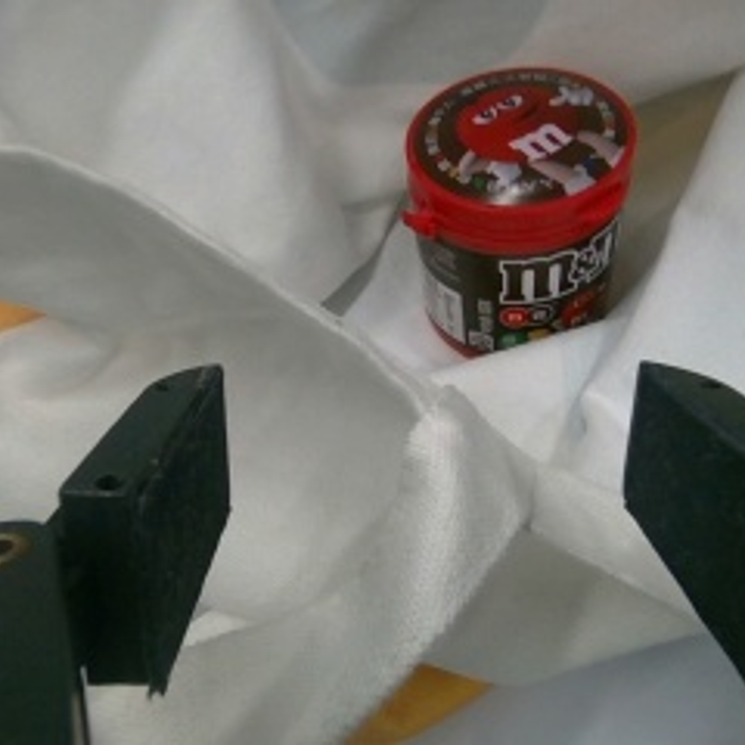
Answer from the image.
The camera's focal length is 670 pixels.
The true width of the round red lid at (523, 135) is 5.9 centimetres.
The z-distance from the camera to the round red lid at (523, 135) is 18.5 centimetres.
